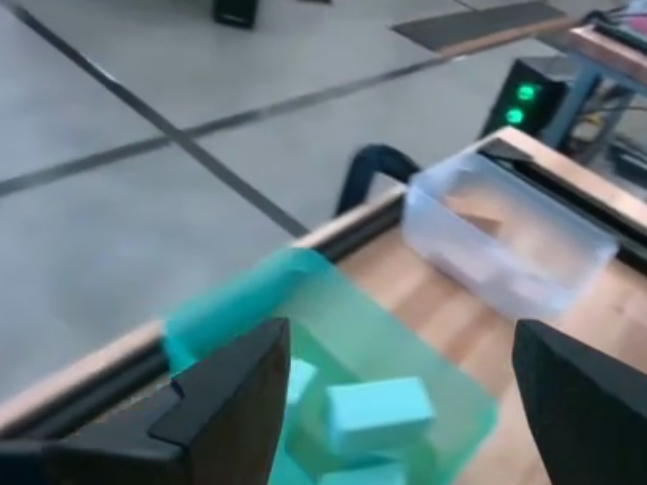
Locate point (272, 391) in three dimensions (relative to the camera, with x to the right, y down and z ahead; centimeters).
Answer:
(-0.9, 2.6, 9.1)

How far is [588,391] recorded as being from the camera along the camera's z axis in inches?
2.90

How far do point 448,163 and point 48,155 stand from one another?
66.32 inches

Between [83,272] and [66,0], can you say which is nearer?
[83,272]

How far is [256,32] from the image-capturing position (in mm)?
3060

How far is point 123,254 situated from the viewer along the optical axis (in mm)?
1554

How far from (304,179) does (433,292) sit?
1608 mm

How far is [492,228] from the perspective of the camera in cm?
54.0

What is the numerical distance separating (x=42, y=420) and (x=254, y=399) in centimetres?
28.0

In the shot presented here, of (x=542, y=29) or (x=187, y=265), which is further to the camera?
(x=542, y=29)

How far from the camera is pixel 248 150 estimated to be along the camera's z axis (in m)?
2.113

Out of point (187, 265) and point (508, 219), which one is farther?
point (187, 265)

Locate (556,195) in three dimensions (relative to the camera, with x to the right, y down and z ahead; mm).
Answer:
(301, -61, 646)

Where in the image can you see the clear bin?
[513,243]

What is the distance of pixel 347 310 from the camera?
0.378 m

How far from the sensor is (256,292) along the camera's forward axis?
0.374m

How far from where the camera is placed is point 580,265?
0.516m

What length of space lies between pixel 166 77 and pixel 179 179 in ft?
2.625
